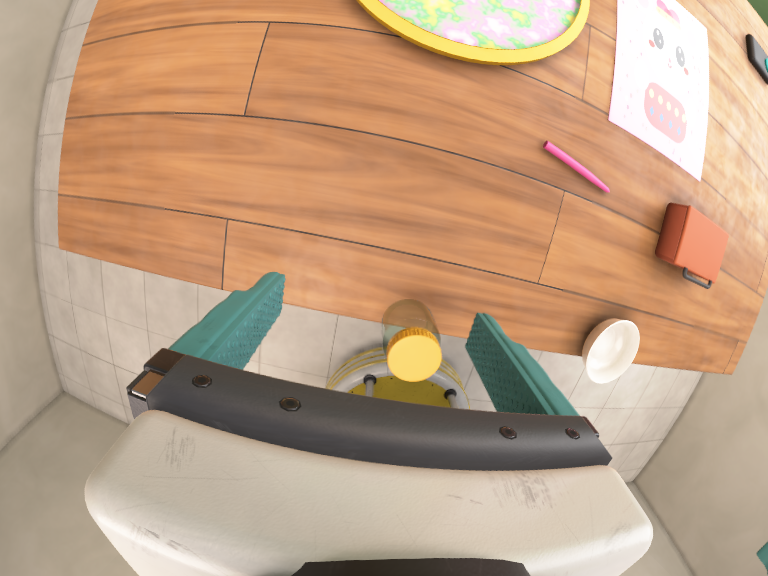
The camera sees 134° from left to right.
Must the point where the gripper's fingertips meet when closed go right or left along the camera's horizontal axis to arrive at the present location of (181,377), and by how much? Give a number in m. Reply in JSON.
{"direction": "left", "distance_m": 0.042}

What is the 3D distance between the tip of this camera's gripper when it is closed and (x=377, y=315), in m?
0.265

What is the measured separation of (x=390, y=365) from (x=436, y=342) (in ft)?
0.188

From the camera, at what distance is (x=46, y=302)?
1.208 m

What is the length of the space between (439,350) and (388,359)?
0.057 meters

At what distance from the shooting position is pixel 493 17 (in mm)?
308

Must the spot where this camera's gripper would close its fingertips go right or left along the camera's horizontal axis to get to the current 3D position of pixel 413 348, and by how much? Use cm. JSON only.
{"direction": "right", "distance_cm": 3.5}

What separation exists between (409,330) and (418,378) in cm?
5.8

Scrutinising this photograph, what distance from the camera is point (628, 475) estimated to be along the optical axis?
173.8cm

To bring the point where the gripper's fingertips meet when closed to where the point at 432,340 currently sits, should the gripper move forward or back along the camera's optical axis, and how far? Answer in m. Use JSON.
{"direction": "forward", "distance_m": 0.165}

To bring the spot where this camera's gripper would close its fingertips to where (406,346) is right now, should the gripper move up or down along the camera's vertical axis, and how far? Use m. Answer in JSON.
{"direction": "down", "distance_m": 0.049}

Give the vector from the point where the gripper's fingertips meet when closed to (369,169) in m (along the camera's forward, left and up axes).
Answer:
(0.202, 0.015, 0.161)

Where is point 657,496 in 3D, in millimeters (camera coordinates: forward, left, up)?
(1470, -2032, -1549)

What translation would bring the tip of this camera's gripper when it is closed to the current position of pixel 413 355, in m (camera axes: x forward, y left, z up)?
(0.170, -0.035, -0.060)

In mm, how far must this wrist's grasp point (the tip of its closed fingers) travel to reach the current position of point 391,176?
256

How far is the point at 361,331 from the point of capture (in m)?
1.273

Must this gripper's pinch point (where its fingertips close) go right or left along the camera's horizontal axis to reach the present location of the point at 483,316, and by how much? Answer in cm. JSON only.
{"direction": "right", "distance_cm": 6.0}

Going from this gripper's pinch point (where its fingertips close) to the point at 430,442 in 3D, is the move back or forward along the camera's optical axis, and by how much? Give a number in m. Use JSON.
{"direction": "back", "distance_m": 0.123}

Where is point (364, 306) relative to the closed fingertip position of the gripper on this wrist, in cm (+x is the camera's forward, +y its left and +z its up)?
(26.0, 2.4, -1.1)

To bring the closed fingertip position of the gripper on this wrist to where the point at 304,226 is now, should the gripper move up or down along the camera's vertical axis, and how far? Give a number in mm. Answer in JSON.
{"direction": "up", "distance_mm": 93}
